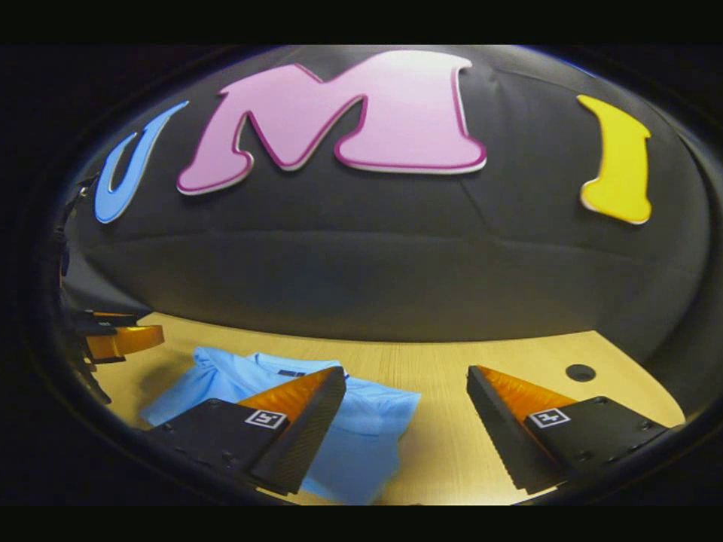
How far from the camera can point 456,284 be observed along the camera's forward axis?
278mm

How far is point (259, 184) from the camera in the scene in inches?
9.30

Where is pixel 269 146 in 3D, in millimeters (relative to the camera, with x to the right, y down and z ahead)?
(-118, -166, 203)

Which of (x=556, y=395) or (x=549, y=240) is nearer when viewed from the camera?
(x=556, y=395)

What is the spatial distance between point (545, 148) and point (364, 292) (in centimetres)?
32.4

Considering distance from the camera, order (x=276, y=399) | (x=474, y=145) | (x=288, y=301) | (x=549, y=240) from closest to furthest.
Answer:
(x=276, y=399) → (x=474, y=145) → (x=549, y=240) → (x=288, y=301)

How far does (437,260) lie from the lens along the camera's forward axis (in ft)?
0.87

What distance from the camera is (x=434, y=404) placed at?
0.24 m

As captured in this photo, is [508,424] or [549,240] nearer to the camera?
[508,424]

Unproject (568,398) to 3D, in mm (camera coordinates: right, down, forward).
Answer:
(95, 68, 52)

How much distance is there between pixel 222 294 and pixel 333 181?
305 mm

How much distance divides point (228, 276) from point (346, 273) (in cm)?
21.1

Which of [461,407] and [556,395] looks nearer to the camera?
[556,395]

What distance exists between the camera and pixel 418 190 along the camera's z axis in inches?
8.71

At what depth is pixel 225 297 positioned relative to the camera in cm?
36.2

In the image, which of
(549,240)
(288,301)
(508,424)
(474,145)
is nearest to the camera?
(508,424)

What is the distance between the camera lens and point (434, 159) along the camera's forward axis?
197 millimetres

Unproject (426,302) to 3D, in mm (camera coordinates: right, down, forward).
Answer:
(89, 48, 303)

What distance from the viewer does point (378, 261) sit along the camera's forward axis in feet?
0.91

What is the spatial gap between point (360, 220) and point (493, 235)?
0.16 m

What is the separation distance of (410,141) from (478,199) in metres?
0.10

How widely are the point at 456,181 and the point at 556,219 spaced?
0.15 metres

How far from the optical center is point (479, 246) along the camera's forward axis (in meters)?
0.24
